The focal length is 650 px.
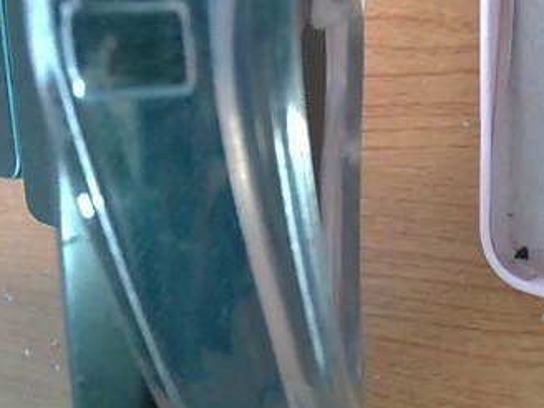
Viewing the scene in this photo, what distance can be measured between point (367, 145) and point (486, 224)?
0.144 ft

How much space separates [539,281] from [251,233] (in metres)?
0.114

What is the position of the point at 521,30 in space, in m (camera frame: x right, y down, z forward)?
(0.058, -0.040, 0.149)

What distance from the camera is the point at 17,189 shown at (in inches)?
12.70

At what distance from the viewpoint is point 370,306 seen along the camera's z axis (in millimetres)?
195

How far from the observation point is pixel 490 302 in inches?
6.64

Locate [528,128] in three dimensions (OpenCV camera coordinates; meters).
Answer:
(0.061, -0.018, 0.152)

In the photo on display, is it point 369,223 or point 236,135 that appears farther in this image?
point 369,223

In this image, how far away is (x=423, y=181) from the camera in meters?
0.176

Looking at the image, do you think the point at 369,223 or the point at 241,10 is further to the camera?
the point at 369,223

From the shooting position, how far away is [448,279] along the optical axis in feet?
0.577

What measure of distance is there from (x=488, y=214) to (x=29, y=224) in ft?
0.777

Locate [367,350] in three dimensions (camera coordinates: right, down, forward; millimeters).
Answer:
(30, 45, 198)

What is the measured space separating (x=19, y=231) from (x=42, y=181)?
0.051m

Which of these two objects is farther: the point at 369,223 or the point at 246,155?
the point at 369,223

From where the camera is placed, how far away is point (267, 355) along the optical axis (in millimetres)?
65

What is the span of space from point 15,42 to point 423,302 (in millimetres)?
205

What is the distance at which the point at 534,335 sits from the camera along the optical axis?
0.531 feet

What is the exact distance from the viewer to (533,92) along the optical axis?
14.9cm

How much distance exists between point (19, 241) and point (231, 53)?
0.301m

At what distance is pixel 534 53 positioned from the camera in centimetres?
14.7
